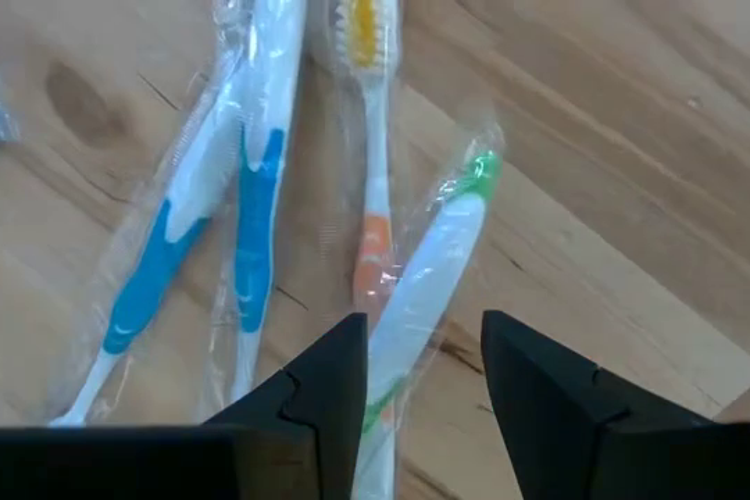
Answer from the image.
Please tell me the depth of the green toothbrush at (429, 278) as seen from the camera. Answer in centimeters. Digits only.
Answer: 12.7
Where does the green toothbrush at (429, 278) lie vertically with respect to the gripper's line of approach, according to the wrist camera? Answer in centimeters.
Answer: 0.3 up
